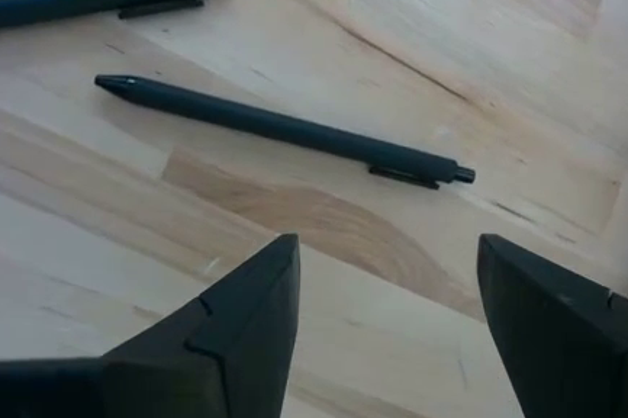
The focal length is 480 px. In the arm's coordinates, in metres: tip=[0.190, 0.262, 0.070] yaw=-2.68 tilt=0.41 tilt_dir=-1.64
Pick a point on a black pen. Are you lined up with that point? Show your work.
Black pen: pixel (402, 163)
Where the gripper would land: (340, 221)
Gap right in the image ≈ 0.025 m
Gap up in the image ≈ 0.022 m
Image right, in the arm's axes = (cos(yaw), sin(yaw)) = (cos(-2.68), sin(-2.68)) = (-0.895, -0.445)
Image up, in the arm's axes = (-sin(yaw), cos(yaw)) = (0.445, -0.895)
Move = gap right × image right + gap up × image up = 0.025 × (-0.895, -0.445) + 0.022 × (0.445, -0.895) = (-0.013, -0.031) m
Target = tip + move = (0.190, 0.262) + (-0.013, -0.031) = (0.177, 0.231) m
Distance to move = √((-0.013)² + (-0.031)²) = 0.034 m
Lined up (within 0.02 m)? 0.034 ≥ 0.02, so no
